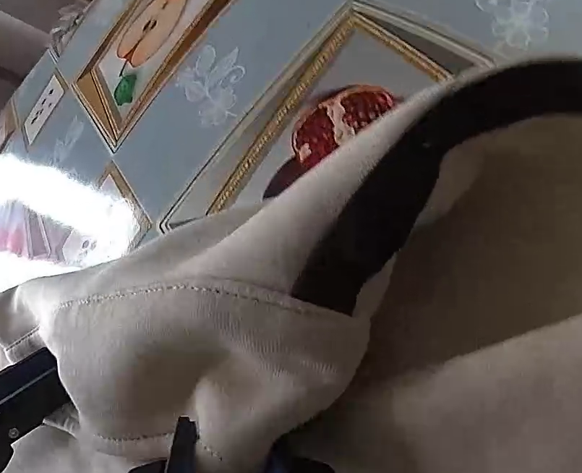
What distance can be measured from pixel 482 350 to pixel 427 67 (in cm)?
9.7

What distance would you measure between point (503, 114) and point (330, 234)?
1.86 inches

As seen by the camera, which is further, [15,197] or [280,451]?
[15,197]

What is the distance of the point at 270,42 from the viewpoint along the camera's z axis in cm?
19.1

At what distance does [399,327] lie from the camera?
109 mm

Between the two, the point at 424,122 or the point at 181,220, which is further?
the point at 181,220

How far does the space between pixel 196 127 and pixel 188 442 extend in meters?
0.14

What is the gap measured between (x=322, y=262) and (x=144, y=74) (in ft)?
0.67

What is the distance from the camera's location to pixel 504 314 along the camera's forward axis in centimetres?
9.5

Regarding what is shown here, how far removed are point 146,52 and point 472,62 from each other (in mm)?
199

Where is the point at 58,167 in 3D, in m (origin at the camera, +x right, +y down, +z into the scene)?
(-0.157, -0.054, 0.277)

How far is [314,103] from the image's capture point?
0.16 meters

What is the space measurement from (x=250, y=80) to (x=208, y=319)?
0.12 meters

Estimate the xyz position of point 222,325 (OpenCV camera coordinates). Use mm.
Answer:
(-16, 21, 102)

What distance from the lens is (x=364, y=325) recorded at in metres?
0.10

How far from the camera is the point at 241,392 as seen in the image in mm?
104

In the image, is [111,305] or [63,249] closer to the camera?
[111,305]

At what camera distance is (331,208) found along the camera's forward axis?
0.09m

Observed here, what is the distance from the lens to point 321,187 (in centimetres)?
9.6

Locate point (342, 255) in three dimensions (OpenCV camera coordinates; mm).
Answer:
(11, 4, 95)

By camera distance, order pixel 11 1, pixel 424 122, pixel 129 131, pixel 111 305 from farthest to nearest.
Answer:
pixel 11 1 > pixel 129 131 > pixel 111 305 > pixel 424 122

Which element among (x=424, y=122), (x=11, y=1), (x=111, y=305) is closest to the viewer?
(x=424, y=122)

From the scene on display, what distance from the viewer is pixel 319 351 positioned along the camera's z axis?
9.8cm
